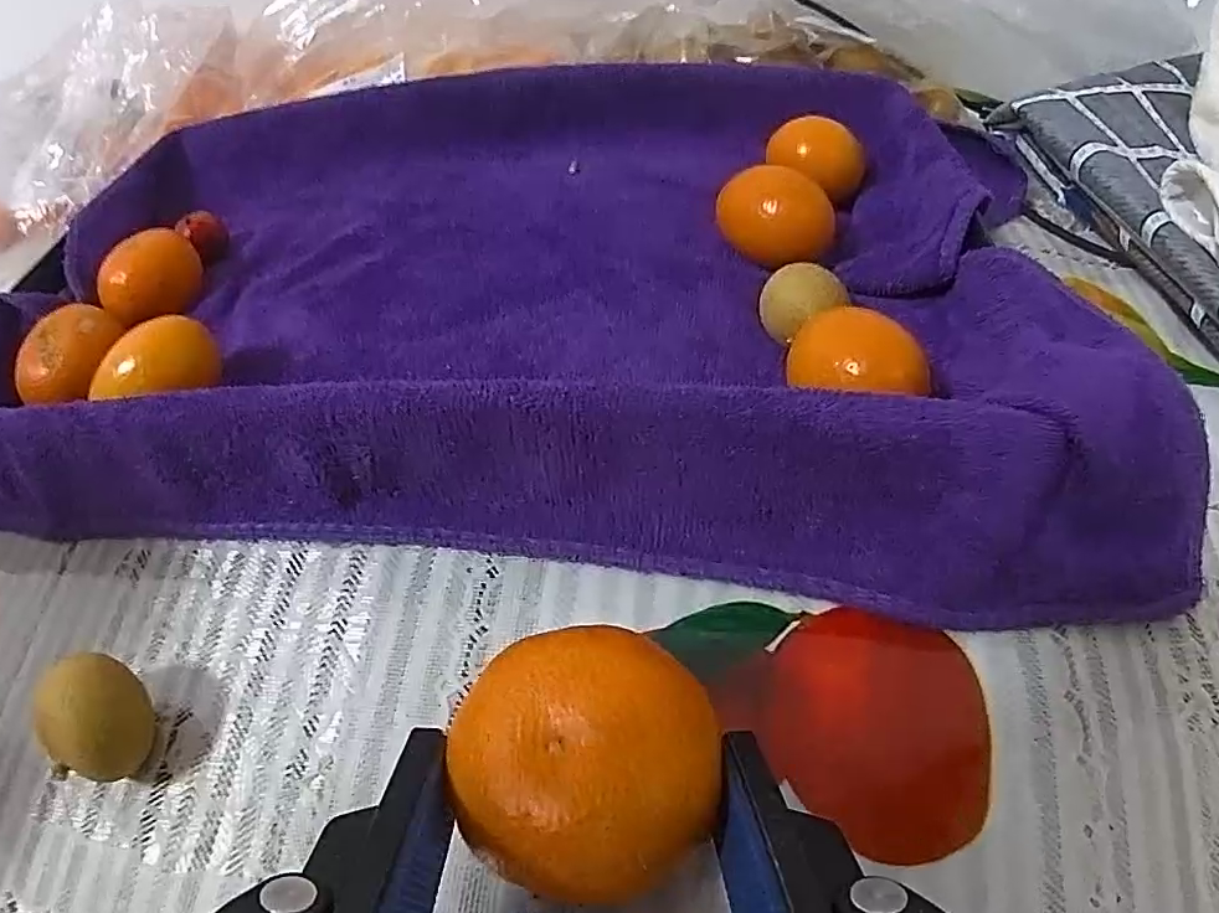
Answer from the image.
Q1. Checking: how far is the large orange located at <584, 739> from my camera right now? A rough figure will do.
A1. 4 inches.

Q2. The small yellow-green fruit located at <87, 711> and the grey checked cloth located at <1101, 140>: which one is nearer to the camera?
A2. The small yellow-green fruit.

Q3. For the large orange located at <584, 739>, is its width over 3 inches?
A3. No.

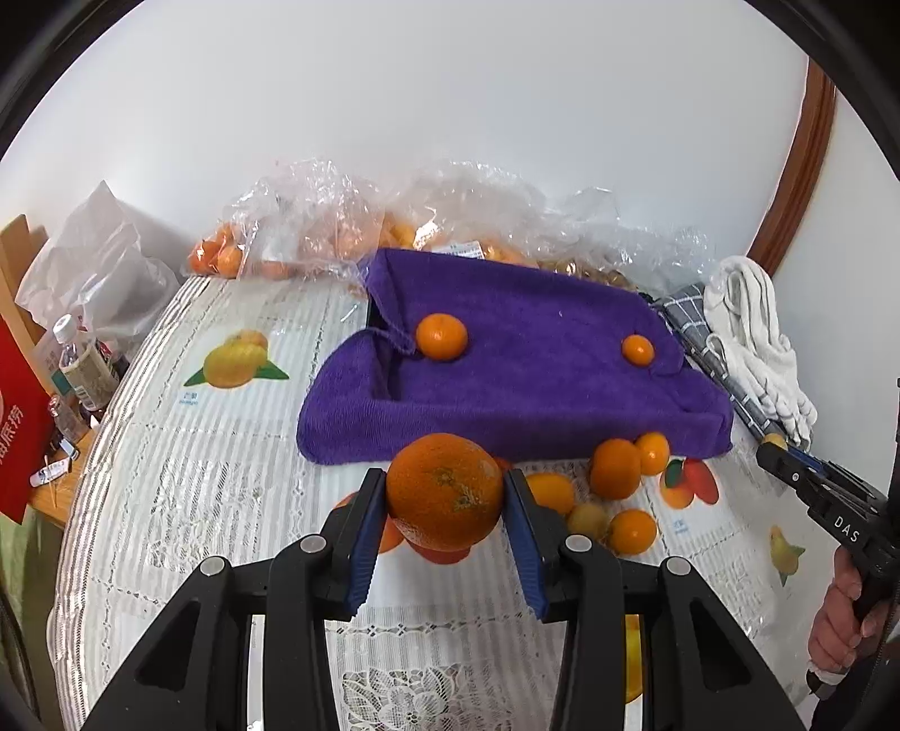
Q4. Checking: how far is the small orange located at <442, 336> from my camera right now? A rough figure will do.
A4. 10 inches.

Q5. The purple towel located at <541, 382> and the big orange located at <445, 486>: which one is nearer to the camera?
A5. The big orange.

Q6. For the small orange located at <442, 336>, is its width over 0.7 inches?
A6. Yes.

